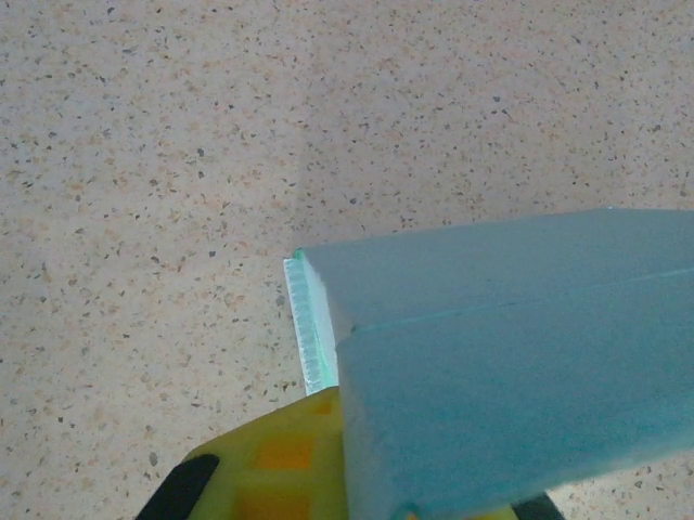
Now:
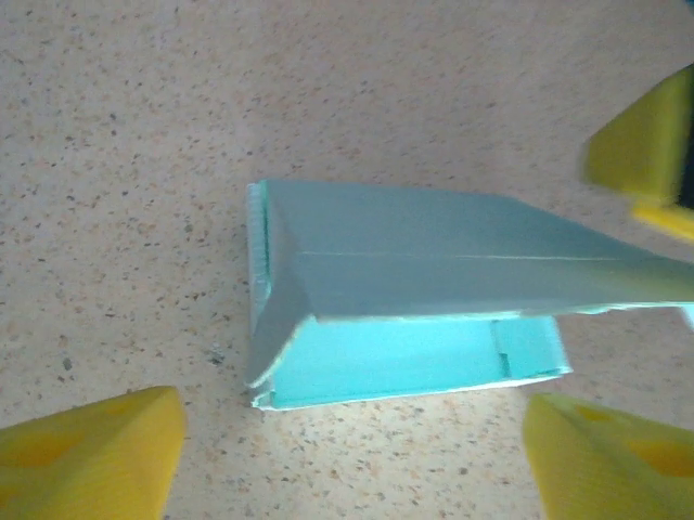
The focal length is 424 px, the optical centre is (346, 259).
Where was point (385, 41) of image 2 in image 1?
[528, 35]
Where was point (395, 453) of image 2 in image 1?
out of view
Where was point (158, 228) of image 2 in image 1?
[248, 299]
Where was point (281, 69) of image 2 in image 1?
[396, 81]
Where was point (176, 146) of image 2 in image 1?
[269, 192]
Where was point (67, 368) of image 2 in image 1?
[153, 464]
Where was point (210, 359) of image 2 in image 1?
hidden
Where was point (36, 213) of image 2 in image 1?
[120, 279]
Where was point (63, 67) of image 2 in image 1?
[147, 85]
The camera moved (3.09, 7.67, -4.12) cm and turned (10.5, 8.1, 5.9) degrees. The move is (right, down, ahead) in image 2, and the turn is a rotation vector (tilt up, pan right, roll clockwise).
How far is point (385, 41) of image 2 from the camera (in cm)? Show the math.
Same point in image 1: (528, 35)
Lens distortion: small
With the camera's turn undone = (528, 35) rotated by (-10.5, -8.1, -5.9) degrees = (433, 121)
Shift in y = 121 - 41 = 80 px
Pixels from centre = 121 - 259 = -138 px
Depth = (focal length * move down - pixels from centre * move ahead) / shift = (424 * 7.67 - (-138) * (-4.12)) / 80 = (3252.08 - 568.56) / 80 = 2683.52 / 80 = 33.5 cm
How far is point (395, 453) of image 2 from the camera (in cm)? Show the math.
Same point in image 1: out of view, so can't triangulate
Estimated depth ≈ 20.9 cm
